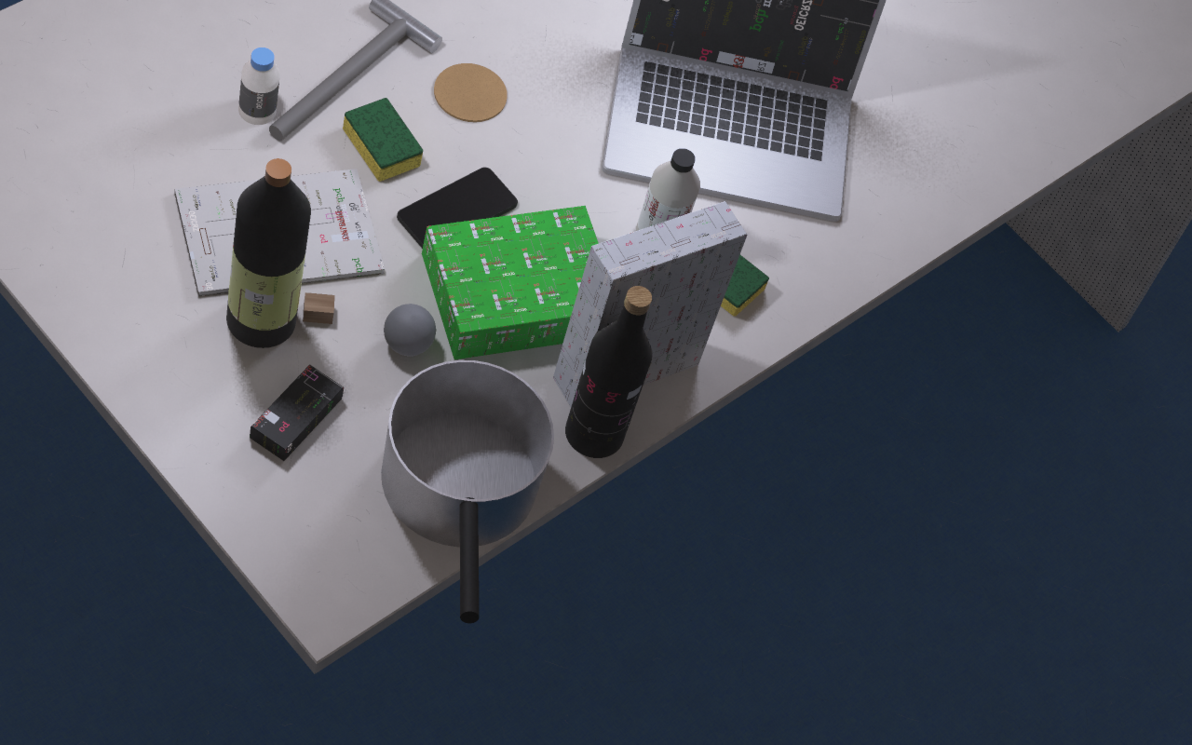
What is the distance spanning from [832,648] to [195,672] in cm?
100.6

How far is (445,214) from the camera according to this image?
3346mm

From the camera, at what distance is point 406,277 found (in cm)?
328.9

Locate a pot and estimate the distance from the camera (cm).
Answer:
(466, 459), 314.7 cm

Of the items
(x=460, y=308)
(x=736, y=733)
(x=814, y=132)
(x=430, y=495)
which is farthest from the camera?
(x=736, y=733)

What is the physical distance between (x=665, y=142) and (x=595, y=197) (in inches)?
5.46

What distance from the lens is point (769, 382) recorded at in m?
4.316

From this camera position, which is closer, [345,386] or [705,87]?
[345,386]

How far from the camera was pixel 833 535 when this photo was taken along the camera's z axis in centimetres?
416.7

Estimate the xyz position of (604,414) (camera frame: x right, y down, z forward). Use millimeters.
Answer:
(11, 52, 3104)

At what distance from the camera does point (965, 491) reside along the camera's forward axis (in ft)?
13.984

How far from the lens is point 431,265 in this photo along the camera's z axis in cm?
327.1

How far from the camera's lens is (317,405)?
3.125 m

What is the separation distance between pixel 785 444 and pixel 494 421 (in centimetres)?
115.9

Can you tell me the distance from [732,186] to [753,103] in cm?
15.5

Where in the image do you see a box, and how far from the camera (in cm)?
(507, 278), 323.9 cm

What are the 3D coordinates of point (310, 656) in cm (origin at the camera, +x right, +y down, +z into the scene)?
(-33.4, 33.3, 296.7)

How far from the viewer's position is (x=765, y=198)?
3.451 metres

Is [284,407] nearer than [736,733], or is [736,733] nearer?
[284,407]
